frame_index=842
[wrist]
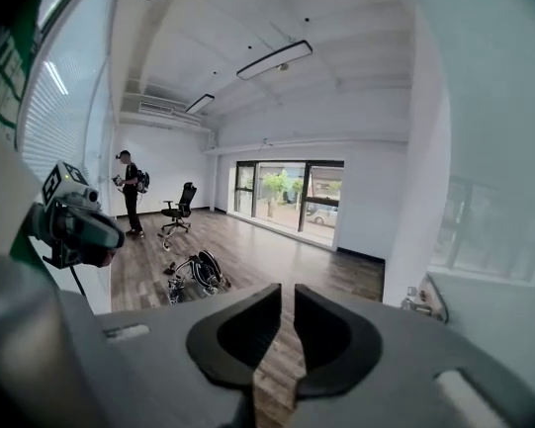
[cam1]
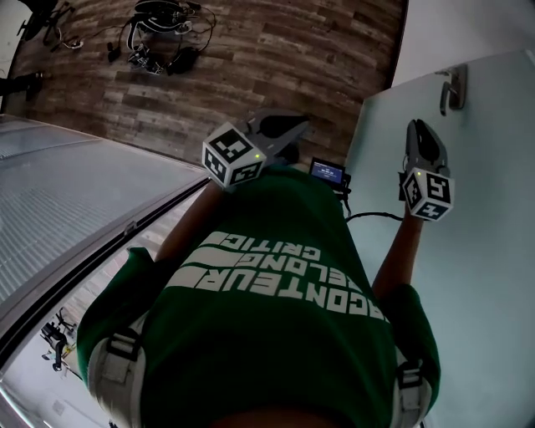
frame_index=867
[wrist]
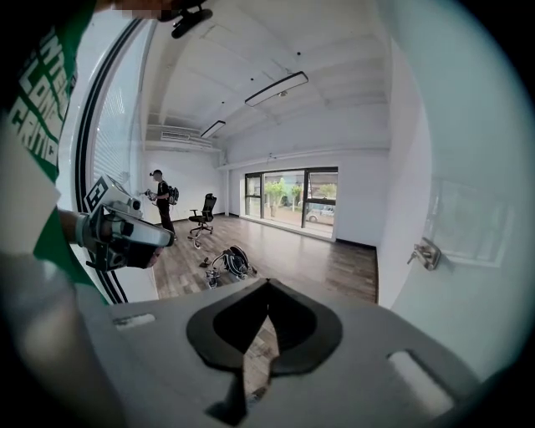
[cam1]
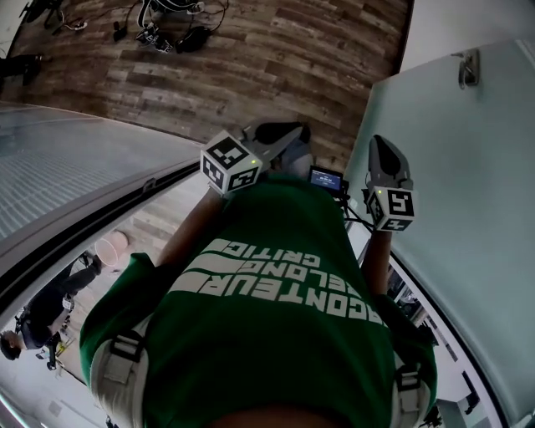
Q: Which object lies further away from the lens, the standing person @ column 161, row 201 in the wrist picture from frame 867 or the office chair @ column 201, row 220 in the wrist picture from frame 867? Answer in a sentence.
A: The office chair is further away.
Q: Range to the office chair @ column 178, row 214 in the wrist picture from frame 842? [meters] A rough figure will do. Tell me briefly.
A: Roughly 3.1 m.
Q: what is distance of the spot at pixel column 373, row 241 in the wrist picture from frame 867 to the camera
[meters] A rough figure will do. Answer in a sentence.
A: It's about 2.2 m away.
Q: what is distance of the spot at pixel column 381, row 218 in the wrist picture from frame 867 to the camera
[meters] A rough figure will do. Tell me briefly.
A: Estimated at 2.1 m.
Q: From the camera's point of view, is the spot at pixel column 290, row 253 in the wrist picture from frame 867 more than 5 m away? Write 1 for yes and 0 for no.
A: 0
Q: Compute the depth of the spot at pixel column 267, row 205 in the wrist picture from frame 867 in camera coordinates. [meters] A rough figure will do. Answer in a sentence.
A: The spot at pixel column 267, row 205 in the wrist picture from frame 867 sits about 4.5 m away.
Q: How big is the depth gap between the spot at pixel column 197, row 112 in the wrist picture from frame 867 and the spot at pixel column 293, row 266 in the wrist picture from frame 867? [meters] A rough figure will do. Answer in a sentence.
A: I'd say 0.7 m.
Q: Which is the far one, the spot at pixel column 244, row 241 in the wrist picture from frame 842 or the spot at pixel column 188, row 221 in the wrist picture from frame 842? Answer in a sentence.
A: The spot at pixel column 188, row 221 in the wrist picture from frame 842 is further.
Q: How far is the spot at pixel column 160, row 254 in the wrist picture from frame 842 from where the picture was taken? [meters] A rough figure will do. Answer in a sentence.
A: I'd estimate 2.2 m.
